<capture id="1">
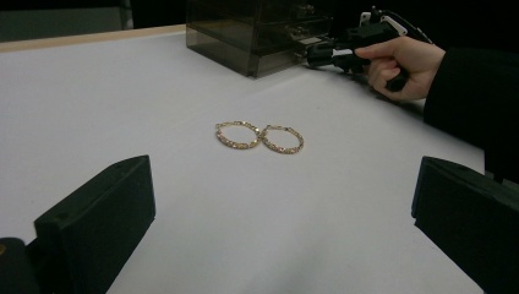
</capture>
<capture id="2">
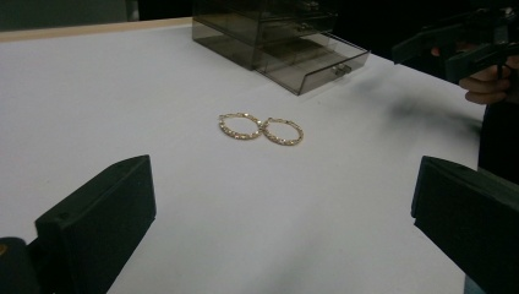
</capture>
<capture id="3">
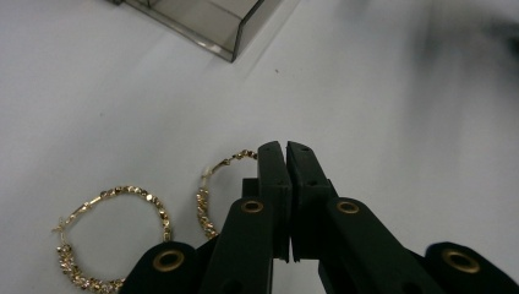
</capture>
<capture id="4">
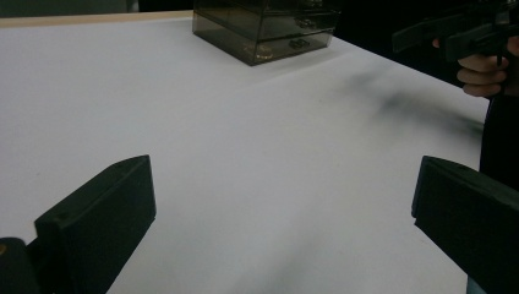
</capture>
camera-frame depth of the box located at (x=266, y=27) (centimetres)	35.0
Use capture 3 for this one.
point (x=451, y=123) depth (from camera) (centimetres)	18.3
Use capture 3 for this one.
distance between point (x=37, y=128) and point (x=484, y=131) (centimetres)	27.4
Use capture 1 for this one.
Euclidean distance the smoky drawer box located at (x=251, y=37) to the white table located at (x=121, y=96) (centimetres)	17.3
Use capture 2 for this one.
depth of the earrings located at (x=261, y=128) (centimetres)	27.7
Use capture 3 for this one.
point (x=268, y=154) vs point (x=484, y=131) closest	point (x=268, y=154)
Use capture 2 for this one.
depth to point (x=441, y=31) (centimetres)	32.5
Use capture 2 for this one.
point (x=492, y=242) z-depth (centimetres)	6.5
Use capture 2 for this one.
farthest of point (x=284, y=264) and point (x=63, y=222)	point (x=284, y=264)
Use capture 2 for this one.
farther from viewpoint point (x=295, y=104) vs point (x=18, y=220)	point (x=295, y=104)
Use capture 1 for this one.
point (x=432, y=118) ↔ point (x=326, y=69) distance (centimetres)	18.3
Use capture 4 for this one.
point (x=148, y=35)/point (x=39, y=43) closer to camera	point (x=39, y=43)
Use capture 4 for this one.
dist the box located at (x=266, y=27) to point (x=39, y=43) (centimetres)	26.6
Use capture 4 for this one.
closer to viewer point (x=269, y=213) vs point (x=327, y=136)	point (x=269, y=213)
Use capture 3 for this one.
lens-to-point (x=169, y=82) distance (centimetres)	15.3
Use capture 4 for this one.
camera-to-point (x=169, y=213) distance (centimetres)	17.4
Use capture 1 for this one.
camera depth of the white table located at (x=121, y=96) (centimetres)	28.0
